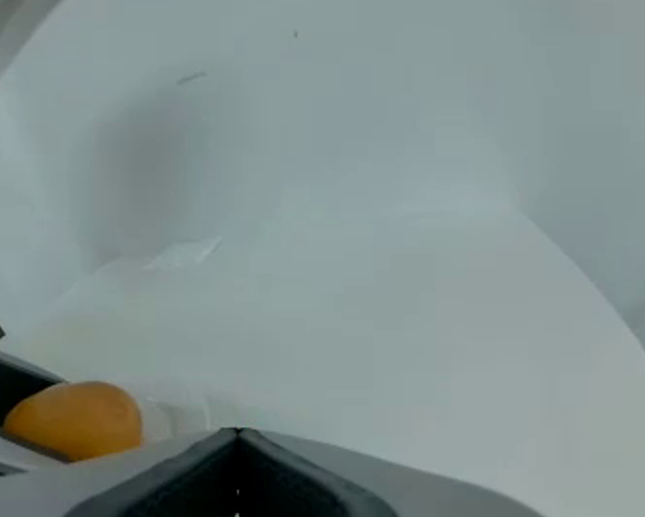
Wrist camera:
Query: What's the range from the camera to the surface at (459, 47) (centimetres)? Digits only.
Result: 33.1
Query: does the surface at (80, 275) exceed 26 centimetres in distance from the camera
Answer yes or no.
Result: Yes
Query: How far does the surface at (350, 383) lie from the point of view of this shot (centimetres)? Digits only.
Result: 19.9
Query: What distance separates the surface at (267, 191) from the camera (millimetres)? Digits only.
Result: 462
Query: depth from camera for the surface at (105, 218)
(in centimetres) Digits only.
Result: 54.3
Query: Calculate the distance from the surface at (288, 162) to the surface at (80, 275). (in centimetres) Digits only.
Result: 68.7
